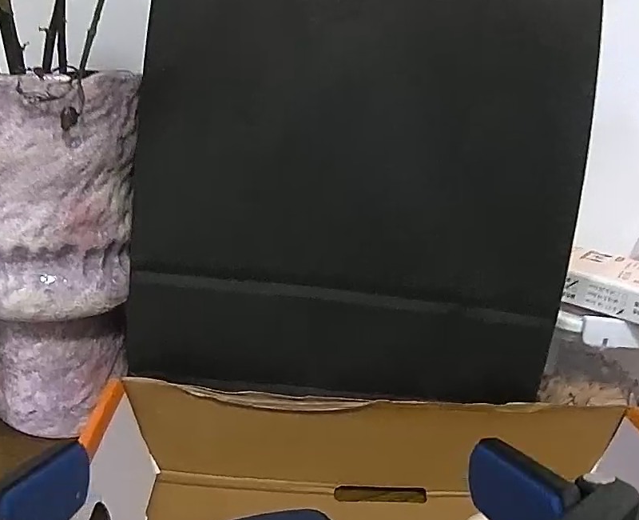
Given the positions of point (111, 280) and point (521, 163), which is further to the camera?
point (111, 280)

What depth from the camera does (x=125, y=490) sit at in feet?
0.934

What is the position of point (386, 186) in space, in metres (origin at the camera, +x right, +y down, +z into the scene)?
(0.036, -0.040, 0.321)

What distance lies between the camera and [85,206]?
32.3cm

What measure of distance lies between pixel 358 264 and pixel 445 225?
5.3cm

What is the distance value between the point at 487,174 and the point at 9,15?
0.282 metres

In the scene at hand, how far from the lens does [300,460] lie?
342mm

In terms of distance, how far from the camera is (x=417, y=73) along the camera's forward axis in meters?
0.305

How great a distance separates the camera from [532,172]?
31.2cm

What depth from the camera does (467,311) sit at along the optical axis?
33.6 cm

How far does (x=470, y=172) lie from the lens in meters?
0.316

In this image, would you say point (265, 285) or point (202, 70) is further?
point (265, 285)

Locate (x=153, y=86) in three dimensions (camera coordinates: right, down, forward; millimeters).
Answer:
(-89, -96, 307)

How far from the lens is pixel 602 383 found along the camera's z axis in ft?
1.216

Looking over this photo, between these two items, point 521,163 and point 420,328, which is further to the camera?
point 420,328

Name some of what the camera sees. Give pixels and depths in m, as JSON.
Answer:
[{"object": "vase", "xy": [44, 236], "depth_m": 0.311}, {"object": "black paper bag", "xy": [363, 148], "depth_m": 0.317}]

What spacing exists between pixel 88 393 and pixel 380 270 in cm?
20.5

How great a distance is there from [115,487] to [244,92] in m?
0.217
